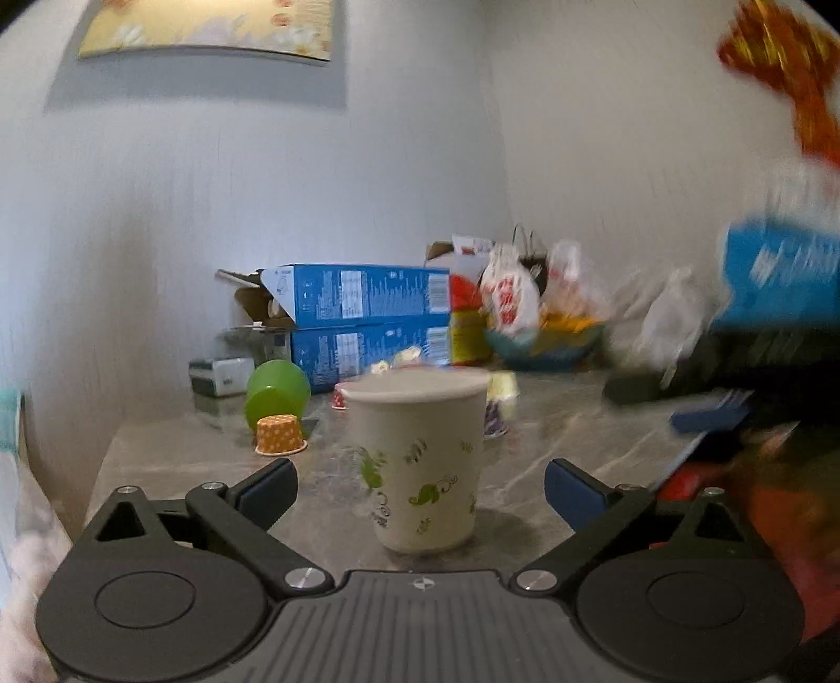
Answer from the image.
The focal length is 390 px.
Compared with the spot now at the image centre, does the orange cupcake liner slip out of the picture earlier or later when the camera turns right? Earlier.
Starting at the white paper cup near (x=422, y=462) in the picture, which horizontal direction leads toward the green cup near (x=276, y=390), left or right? Left.
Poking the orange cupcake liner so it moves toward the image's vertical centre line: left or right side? Left.
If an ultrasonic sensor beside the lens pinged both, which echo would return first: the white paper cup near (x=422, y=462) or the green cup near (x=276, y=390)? The white paper cup.
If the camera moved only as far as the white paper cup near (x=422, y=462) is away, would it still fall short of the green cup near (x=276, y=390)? Yes.
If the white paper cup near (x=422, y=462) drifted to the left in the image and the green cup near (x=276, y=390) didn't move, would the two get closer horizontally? Yes.
